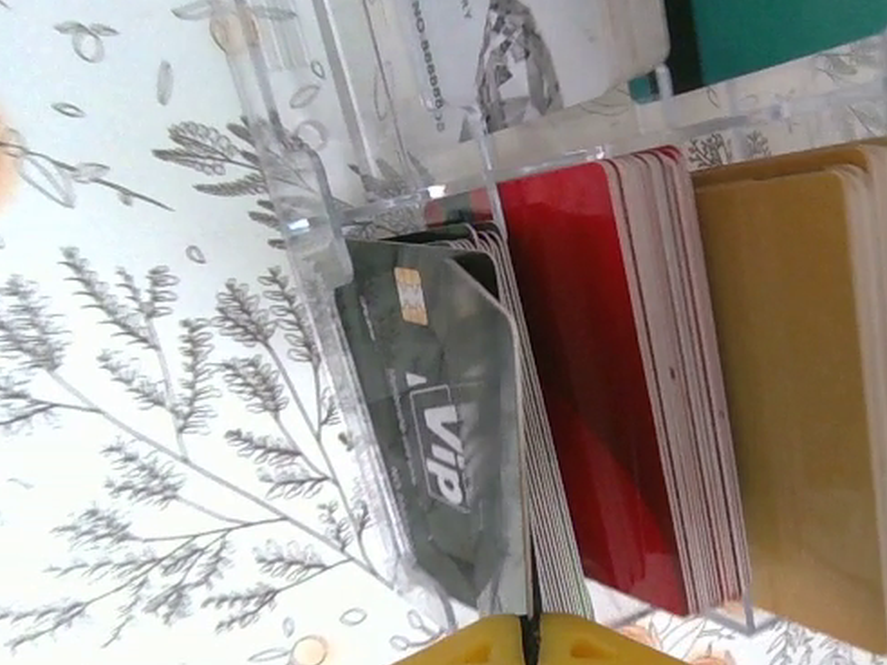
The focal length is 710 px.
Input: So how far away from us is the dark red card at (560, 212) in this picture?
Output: Approximately 12.0 cm.
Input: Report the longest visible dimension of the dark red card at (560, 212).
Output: I'd say 8.2 cm.
